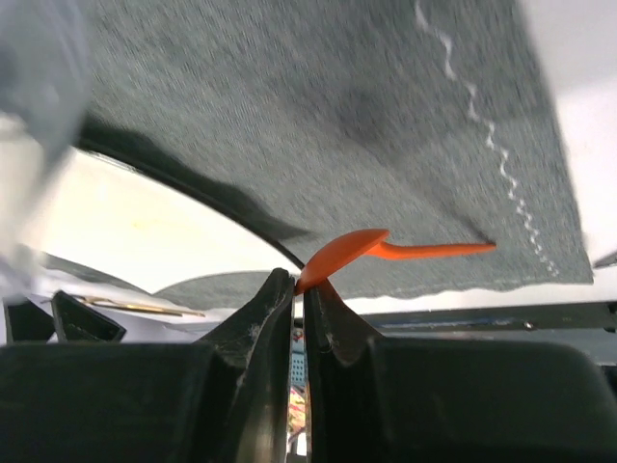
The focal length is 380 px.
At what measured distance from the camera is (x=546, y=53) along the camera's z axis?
0.358 feet

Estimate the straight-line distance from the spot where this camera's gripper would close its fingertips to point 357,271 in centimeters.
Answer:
18.4

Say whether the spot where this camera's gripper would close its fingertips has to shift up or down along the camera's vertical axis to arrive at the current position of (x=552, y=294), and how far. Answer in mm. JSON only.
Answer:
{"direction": "down", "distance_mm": 41}

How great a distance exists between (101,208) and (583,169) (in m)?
0.253

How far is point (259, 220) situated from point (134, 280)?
0.629 feet

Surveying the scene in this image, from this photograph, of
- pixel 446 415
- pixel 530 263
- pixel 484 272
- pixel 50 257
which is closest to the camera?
pixel 446 415

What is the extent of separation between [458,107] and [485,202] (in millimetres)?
76

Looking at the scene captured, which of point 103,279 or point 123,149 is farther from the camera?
point 103,279

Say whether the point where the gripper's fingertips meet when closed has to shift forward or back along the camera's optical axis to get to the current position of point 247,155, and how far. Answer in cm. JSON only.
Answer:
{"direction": "forward", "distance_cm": 2.4}

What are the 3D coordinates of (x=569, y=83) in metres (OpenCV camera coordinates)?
(0.083, -0.046, 0.118)

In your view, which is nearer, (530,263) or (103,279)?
(530,263)

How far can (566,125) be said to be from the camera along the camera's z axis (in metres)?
0.136

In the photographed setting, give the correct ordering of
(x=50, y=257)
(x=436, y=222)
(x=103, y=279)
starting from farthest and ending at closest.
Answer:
(x=103, y=279)
(x=50, y=257)
(x=436, y=222)

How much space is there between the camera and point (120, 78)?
13.4cm

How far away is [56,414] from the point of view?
29 millimetres

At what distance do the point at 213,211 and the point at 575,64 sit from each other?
16.5 centimetres

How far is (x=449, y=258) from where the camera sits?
0.274 metres

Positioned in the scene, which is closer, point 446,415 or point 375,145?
point 446,415

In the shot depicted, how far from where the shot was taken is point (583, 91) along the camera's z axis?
0.121m

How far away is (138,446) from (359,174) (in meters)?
0.162

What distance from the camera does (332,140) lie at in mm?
157

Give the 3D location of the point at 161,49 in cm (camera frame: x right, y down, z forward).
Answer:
(-4.6, -5.7, 12.0)

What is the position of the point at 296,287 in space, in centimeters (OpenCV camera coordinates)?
(-0.3, 2.0, 12.6)

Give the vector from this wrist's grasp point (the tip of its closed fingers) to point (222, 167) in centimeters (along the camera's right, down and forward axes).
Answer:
(-3.8, -4.9, 3.5)

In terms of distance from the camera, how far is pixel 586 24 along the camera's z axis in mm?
100

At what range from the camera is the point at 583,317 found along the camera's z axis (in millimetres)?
407

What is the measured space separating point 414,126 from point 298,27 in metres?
0.059
